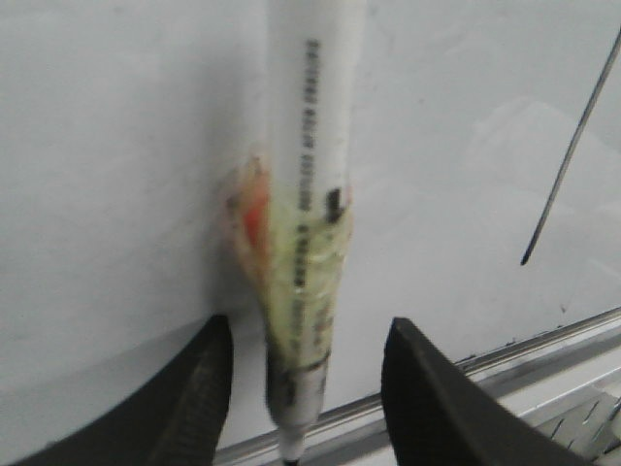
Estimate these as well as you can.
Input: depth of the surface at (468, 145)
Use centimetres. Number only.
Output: 13.7
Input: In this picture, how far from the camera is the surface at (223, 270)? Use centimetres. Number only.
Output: 11.6
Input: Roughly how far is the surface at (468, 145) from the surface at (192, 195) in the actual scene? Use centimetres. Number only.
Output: 8.0
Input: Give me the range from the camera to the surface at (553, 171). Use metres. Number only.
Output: 0.164
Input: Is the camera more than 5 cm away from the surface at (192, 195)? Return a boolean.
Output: true
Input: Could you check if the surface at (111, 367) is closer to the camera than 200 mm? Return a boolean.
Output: true
